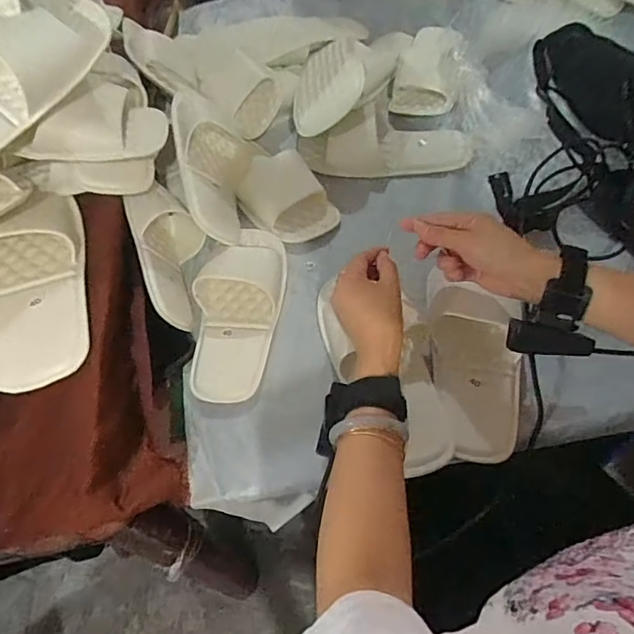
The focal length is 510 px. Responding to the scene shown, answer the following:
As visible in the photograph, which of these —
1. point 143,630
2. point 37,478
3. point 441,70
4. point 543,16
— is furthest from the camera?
point 143,630

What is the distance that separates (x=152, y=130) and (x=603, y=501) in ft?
2.000

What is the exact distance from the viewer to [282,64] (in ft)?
2.829

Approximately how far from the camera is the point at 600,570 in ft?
0.867

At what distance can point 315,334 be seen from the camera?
573 mm

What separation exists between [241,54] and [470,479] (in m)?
0.679

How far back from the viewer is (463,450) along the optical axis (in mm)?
482

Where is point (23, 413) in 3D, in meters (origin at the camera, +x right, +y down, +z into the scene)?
(-0.244, 0.080, 0.423)

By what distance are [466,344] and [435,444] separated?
0.112m

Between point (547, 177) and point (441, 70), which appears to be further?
point (441, 70)

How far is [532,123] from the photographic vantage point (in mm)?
685

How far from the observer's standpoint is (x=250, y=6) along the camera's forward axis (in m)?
1.040

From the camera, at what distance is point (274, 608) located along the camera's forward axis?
40.32 inches

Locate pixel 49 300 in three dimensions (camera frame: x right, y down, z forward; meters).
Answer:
(-0.252, -0.016, 0.475)

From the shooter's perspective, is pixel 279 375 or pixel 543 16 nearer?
pixel 279 375

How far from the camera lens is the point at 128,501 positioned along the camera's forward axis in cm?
40.2

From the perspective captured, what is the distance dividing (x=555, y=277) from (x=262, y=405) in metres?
0.305

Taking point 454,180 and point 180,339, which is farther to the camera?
point 454,180

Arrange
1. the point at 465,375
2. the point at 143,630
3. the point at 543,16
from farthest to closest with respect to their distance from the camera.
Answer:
the point at 143,630 > the point at 543,16 > the point at 465,375

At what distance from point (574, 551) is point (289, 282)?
40.6 cm

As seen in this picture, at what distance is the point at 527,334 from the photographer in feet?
1.578

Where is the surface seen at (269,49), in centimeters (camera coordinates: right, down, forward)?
(-7.9, -44.6, 83.1)

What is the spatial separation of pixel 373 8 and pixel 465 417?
780mm
